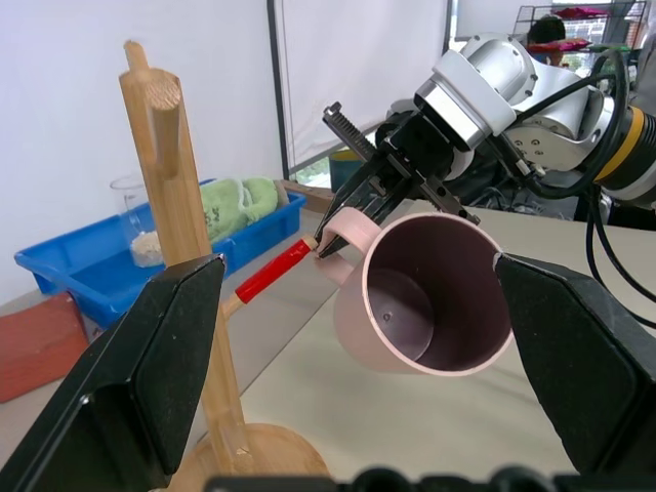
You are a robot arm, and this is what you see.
How big is the depth gap between the red-tipped peg located at (270, 278) and point (596, 308) in inches? Digits only.

6.1

For this photo, is point (87, 261) or point (560, 360) closer to the camera?

point (560, 360)

Let me check the distance from point (596, 308) to the red-tipped peg located at (270, 278). (in inches) Digits only.

6.9

Could you figure out which of point (177, 158) and point (617, 57) is farther away?

point (617, 57)

